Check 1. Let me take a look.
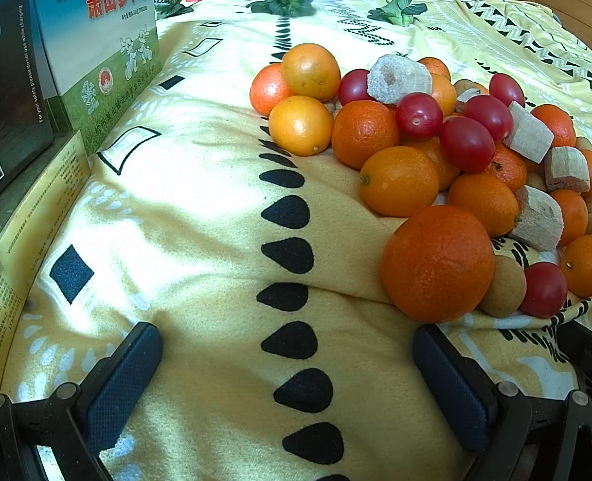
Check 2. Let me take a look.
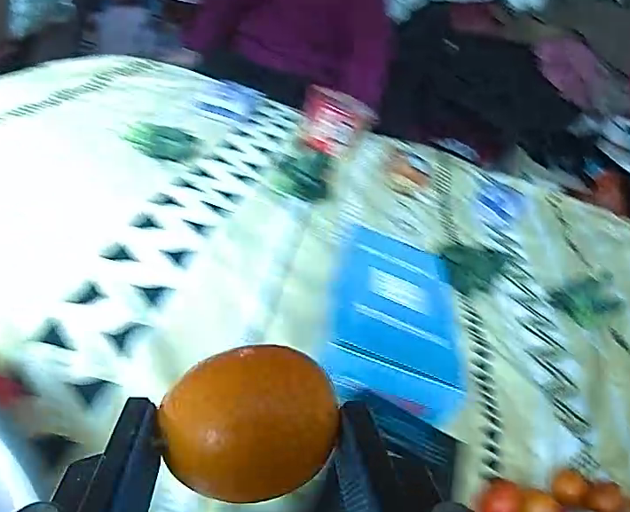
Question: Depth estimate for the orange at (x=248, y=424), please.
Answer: About 4.0 inches

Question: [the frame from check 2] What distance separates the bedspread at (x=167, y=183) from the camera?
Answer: About 28.0 inches

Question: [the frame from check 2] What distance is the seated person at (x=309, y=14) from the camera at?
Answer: About 58.0 inches

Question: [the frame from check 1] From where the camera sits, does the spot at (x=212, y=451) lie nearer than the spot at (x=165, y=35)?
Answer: Yep

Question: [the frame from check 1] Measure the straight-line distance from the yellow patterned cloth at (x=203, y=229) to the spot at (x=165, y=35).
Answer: About 15.2 inches

